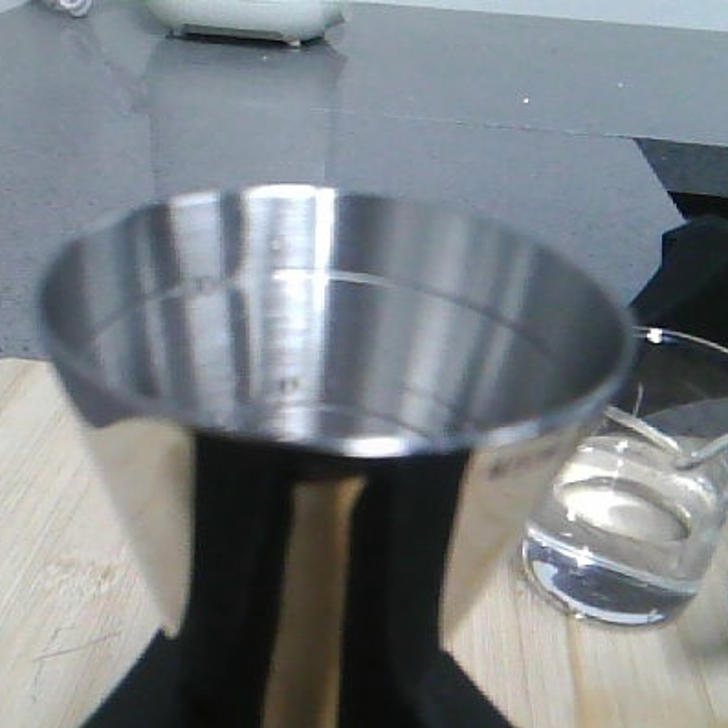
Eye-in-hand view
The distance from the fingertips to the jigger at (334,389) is 1.6 inches.
